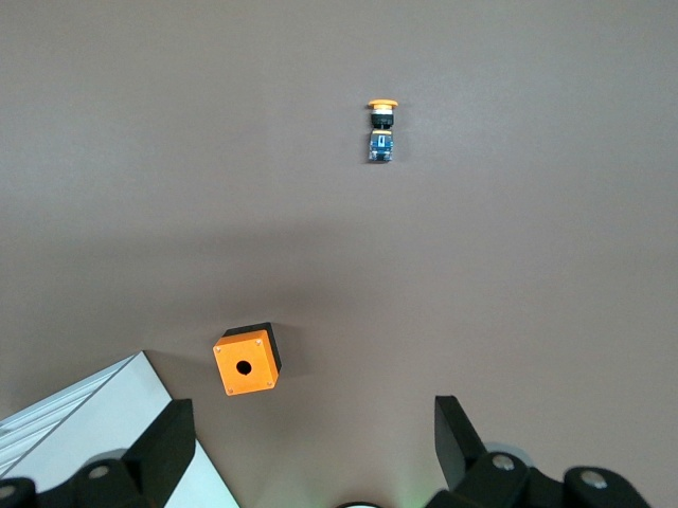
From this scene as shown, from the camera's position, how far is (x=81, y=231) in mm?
596

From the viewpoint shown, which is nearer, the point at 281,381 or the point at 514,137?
the point at 514,137

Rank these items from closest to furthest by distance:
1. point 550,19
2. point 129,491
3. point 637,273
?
point 129,491, point 550,19, point 637,273

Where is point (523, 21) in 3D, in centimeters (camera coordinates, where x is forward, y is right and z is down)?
(51.8, 23.3, -29.9)

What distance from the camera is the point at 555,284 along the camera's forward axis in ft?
1.94

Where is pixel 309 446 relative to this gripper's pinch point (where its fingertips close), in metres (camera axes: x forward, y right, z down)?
(0.496, -0.040, 0.249)

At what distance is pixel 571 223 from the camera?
571 mm

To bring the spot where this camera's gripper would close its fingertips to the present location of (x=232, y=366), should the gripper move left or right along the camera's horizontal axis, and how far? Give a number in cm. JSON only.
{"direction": "left", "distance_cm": 14.1}

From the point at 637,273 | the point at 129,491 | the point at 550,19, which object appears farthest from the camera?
the point at 637,273

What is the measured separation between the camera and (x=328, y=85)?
54.3 cm

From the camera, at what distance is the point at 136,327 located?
2.050 ft

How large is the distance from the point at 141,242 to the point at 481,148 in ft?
1.64

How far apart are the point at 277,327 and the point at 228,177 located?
0.758 feet

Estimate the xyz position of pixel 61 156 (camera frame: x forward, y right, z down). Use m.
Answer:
(0.574, -0.395, -0.141)

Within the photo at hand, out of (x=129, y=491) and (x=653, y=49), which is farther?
(x=653, y=49)

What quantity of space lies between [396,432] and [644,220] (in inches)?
18.82

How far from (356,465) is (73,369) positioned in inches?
18.78

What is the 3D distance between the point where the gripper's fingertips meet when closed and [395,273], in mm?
441

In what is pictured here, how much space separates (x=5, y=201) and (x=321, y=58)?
0.50m

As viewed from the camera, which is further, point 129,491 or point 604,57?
point 604,57

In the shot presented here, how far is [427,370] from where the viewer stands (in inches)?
24.62

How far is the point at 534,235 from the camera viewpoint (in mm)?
576

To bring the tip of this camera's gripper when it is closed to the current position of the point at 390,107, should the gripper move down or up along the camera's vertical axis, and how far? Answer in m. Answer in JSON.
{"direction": "up", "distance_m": 0.250}

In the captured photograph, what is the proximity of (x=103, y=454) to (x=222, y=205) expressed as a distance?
1.108ft

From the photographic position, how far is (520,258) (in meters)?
0.58

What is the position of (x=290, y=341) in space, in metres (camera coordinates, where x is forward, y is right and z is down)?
(0.622, -0.077, 0.130)

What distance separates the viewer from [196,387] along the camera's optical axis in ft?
2.11
